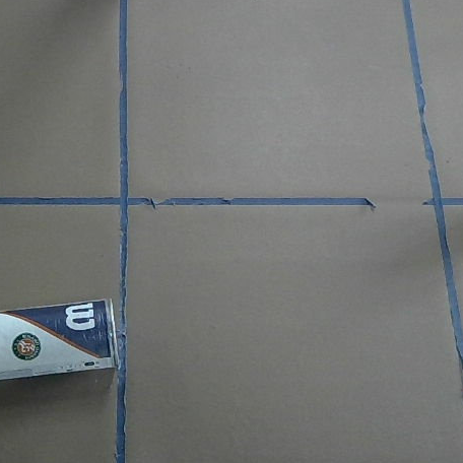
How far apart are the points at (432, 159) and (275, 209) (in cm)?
22.3
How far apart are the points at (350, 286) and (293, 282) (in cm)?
6.9
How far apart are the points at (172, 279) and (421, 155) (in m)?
0.373
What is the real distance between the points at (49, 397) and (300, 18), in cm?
63.2
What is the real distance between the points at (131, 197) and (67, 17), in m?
0.300
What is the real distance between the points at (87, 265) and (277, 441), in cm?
30.3
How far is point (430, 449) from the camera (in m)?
0.791
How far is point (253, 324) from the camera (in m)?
0.841
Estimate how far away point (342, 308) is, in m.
0.853
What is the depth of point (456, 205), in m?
0.897
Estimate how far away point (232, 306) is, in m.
0.850
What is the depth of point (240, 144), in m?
0.927
